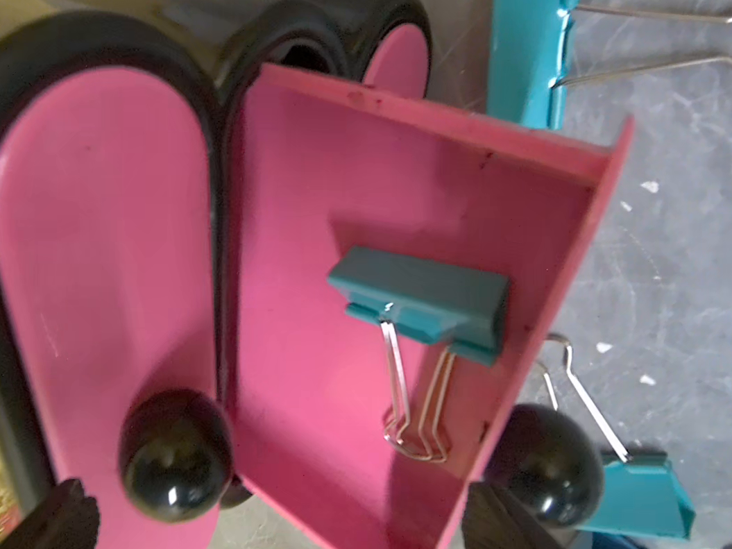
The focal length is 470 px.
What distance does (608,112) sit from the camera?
0.183m

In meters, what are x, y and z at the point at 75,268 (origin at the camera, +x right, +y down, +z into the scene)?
(-0.058, -0.001, 0.084)

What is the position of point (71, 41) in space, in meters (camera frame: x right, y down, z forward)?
(-0.050, -0.037, 0.070)

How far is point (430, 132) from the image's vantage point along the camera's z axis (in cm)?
11.0

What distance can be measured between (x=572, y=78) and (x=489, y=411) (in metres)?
0.117

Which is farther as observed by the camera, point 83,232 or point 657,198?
point 657,198

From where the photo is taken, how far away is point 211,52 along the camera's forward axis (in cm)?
10.6

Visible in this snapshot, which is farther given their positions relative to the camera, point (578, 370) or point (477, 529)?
point (578, 370)

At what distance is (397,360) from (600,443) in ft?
0.437

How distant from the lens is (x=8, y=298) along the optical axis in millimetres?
75

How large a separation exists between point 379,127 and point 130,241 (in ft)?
0.213

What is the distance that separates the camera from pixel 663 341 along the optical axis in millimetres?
207

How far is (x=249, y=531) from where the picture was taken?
477 millimetres

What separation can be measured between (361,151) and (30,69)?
0.078 m

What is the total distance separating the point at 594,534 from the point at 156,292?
229 millimetres

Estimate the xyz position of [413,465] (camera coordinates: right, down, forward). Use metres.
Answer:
(0.014, 0.060, 0.171)

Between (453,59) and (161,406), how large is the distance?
0.168 m

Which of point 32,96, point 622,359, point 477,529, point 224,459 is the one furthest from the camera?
point 622,359

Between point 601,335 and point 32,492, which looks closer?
point 32,492

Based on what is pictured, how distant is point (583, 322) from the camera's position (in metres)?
0.219

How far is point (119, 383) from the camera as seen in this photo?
107 mm

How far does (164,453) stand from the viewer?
0.110m

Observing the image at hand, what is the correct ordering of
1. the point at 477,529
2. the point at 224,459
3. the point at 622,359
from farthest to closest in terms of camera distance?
the point at 622,359 > the point at 224,459 > the point at 477,529
